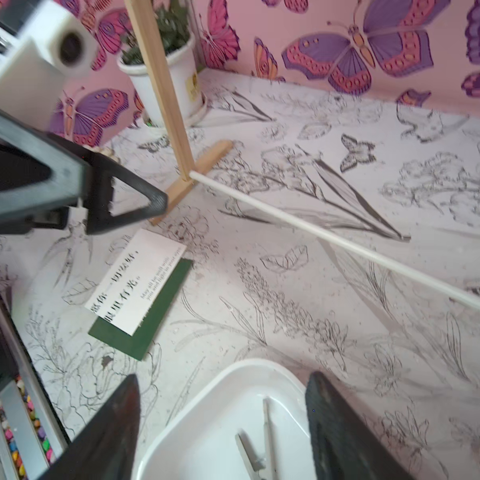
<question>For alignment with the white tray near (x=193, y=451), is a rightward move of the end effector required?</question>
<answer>No.</answer>
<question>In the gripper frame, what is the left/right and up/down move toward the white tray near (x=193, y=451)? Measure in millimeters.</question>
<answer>Move the gripper 29 millimeters to the left and 203 millimeters down.</answer>
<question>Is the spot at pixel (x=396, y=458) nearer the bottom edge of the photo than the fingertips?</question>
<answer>Yes.</answer>
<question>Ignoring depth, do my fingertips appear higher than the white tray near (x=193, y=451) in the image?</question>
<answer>Yes.</answer>
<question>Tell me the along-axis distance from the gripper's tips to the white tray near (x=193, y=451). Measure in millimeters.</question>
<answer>84 millimeters from the fingertips.</answer>
